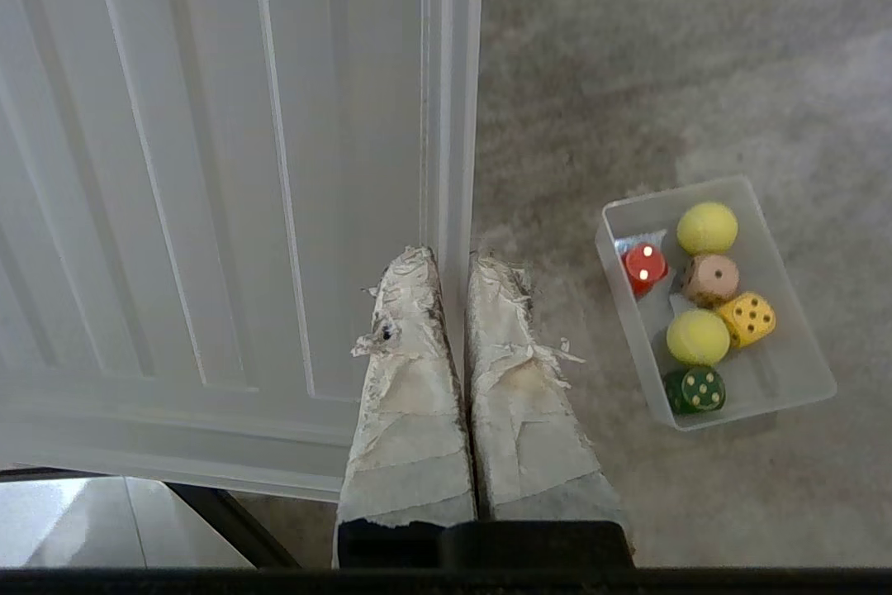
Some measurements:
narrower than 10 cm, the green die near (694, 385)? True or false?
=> true
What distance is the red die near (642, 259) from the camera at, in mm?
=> 622 mm
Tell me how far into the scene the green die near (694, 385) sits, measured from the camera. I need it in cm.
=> 58.8 cm
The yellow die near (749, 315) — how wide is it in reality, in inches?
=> 2.1 in
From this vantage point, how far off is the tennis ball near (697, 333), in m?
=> 0.598 m
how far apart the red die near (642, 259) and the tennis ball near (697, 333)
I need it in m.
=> 0.102 m
